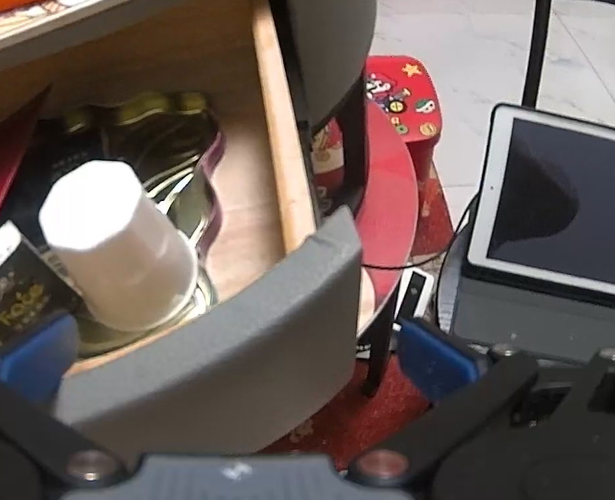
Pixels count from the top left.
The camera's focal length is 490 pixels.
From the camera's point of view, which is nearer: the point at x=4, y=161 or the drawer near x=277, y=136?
The drawer near x=277, y=136
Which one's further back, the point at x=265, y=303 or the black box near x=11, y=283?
The black box near x=11, y=283
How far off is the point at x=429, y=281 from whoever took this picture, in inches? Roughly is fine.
39 in
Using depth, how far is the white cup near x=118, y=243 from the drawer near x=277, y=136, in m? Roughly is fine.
0.08 m
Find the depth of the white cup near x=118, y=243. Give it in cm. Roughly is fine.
18 cm
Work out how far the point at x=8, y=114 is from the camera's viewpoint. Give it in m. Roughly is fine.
0.33 m
